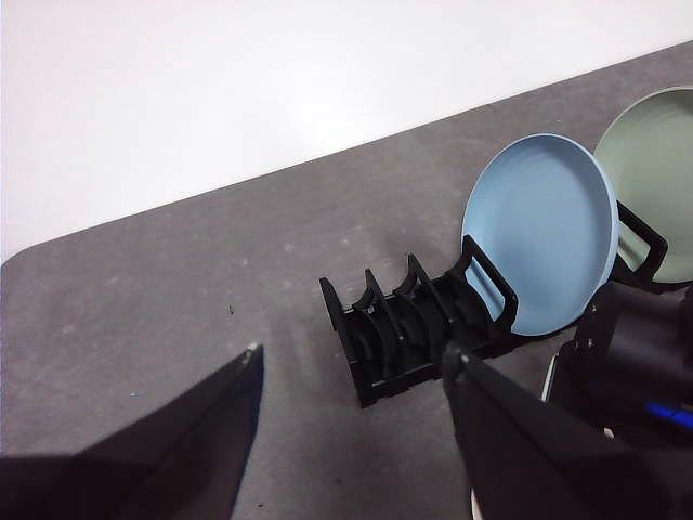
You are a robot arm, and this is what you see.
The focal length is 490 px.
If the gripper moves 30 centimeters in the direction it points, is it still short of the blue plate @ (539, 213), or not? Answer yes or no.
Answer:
yes
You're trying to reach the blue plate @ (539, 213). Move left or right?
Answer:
right
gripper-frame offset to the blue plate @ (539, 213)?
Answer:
right by 19.5 centimeters / down by 6.4 centimeters / forward by 38.8 centimeters
